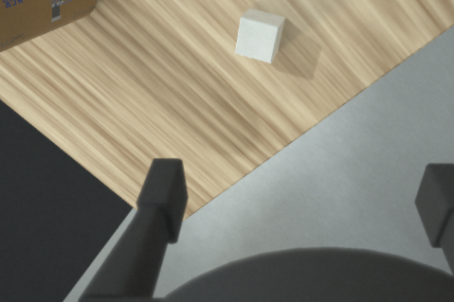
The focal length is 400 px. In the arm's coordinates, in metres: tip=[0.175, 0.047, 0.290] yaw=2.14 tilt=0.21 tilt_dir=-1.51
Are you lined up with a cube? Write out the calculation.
Cube: pixel (259, 35)
Spot straight below the gripper: (337, 20)
Offset right in the image: about -0.053 m
Offset up in the image: about -0.007 m
Image right, in the arm's axes = (cos(yaw), sin(yaw)) = (cos(2.14), sin(2.14)) = (-0.539, 0.842)
Image up, in the arm's axes = (-sin(yaw), cos(yaw)) = (-0.842, -0.539)
Move = offset right * image right + offset up * image up = -0.053 * (-0.539, 0.842) + (-0.007) * (-0.842, -0.539) = (0.034, -0.041) m
Target = tip + move = (0.175, 0.047) + (0.034, -0.041) = (0.209, 0.006) m
Distance to move = sqrt(0.034^2 + (-0.041)^2) = 0.053 m
Lined up (within 0.02 m)? 0.053 >= 0.02, so no
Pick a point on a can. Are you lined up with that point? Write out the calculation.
Can: pixel (27, 2)
Spot straight below the gripper: (337, 20)
Offset right in the image: about -0.188 m
Offset up in the image: about 0.018 m
Image right, in the arm's axes = (cos(yaw), sin(yaw)) = (cos(2.14), sin(2.14)) = (-0.539, 0.842)
Image up, in the arm's axes = (-sin(yaw), cos(yaw)) = (-0.842, -0.539)
Move = offset right * image right + offset up * image up = -0.188 * (-0.539, 0.842) + 0.018 * (-0.842, -0.539) = (0.086, -0.168) m
Target = tip + move = (0.175, 0.047) + (0.086, -0.168) = (0.261, -0.121) m
Distance to move = sqrt(0.086^2 + (-0.168)^2) = 0.189 m
Lined up (within 0.02 m)? 0.189 >= 0.02, so no
